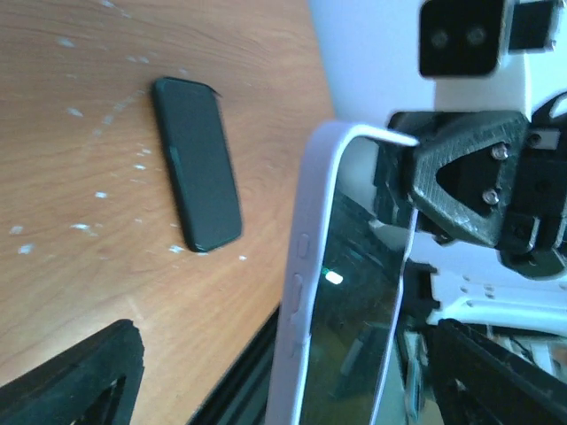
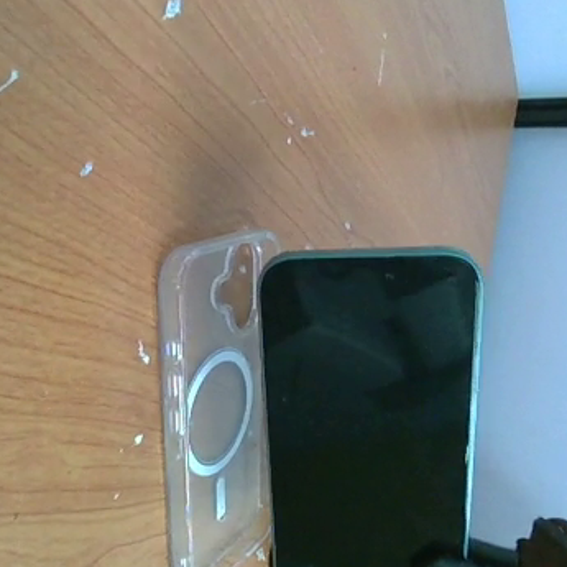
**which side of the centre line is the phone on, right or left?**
right

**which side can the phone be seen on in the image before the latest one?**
left

